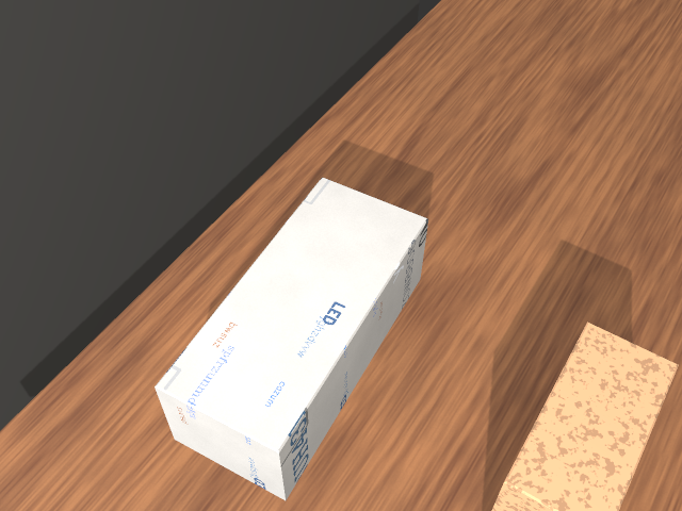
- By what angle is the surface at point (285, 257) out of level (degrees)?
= 0
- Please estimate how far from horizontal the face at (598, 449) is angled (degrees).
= 0
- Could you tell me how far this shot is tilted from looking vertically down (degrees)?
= 39
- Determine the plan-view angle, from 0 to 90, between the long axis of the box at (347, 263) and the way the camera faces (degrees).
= 28
